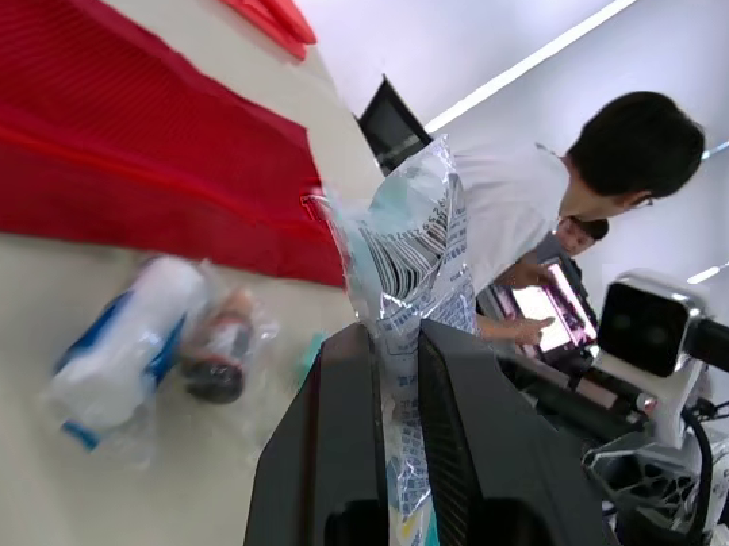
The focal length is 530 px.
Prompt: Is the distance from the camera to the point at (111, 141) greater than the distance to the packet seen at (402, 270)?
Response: Yes

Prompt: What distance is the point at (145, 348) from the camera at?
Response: 18.9 cm

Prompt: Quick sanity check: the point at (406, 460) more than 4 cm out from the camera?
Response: Yes

